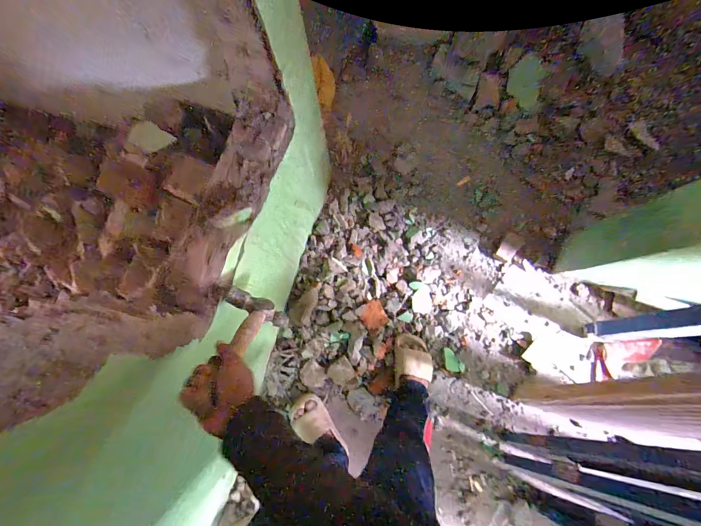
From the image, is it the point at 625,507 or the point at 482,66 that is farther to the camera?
the point at 482,66

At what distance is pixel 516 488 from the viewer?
3.910ft

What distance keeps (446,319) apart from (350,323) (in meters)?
0.362

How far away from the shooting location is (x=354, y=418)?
1183 mm

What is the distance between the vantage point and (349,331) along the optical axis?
119.1 cm

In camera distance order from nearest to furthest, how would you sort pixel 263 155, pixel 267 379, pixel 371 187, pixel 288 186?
pixel 263 155, pixel 288 186, pixel 267 379, pixel 371 187

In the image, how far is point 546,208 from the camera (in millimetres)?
1240

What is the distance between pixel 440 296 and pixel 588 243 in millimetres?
542

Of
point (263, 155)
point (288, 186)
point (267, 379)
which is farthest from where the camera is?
point (267, 379)

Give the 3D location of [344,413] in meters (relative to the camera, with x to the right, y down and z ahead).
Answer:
(-0.022, 0.535, 1.187)

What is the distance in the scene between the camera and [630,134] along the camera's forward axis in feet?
3.584

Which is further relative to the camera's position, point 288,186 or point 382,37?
point 382,37

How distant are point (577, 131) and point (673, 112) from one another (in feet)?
0.849

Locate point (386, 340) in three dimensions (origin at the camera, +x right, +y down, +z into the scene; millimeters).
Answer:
(129, 284, 1219)

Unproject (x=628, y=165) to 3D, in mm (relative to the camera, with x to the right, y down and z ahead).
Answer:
(902, -316, 1087)

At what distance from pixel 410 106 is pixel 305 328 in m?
0.936

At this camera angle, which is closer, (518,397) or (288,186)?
(288,186)

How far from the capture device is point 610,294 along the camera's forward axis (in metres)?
1.218

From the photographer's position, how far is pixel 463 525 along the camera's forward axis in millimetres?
1178

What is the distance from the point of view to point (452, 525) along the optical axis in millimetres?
1176

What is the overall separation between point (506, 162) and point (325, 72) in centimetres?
76.9

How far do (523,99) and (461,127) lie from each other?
0.752 ft

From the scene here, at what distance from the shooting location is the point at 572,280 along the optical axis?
125.2cm
